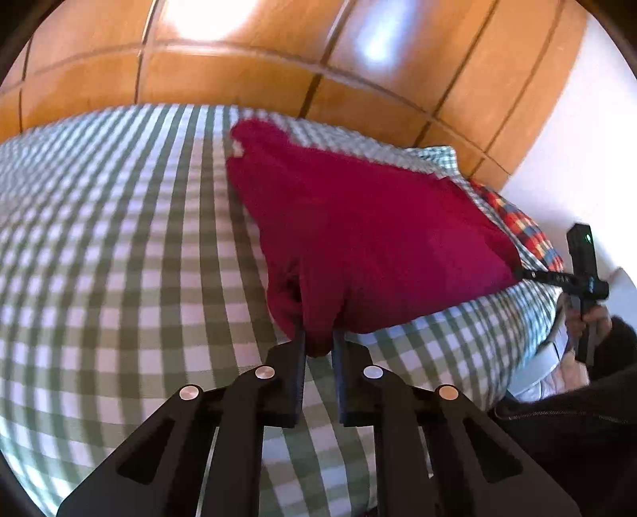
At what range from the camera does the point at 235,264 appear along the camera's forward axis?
0.184m

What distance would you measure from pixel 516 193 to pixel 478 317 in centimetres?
125.1

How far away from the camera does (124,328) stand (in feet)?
0.384

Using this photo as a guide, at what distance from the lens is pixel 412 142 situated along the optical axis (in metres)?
0.673

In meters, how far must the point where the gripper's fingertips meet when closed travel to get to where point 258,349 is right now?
0.045

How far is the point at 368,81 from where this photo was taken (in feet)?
1.571

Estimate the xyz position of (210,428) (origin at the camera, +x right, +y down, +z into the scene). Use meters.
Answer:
(-0.035, 0.053, 0.062)

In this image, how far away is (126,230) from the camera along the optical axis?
163 millimetres

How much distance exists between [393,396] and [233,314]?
122 millimetres

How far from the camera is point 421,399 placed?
68 millimetres

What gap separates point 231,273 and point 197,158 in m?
0.189

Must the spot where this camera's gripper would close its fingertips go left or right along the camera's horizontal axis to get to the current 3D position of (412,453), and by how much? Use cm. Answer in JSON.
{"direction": "right", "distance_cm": 2.3}

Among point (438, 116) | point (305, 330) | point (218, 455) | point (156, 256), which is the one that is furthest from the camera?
point (438, 116)

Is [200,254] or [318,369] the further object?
[200,254]

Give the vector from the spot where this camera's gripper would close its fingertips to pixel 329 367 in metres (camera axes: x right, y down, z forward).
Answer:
(0.007, 0.034, 0.024)

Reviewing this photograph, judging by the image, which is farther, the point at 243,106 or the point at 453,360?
the point at 243,106

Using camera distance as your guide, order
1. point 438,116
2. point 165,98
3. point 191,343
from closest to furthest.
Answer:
point 191,343
point 165,98
point 438,116

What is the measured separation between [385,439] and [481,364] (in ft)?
0.747

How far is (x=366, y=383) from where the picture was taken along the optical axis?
0.236 ft

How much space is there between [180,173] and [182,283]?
153 millimetres

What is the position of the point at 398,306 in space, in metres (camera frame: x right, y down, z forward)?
(0.056, 0.028, 0.165)

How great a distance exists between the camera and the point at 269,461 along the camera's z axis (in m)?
0.102

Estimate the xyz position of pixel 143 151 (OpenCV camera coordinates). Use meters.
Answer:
(-0.233, -0.152, 0.240)

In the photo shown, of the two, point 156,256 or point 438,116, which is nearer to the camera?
point 156,256

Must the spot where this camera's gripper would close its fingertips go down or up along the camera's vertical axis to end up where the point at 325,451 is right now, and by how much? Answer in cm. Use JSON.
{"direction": "down", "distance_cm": 7.6}

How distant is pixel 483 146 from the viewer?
0.754m
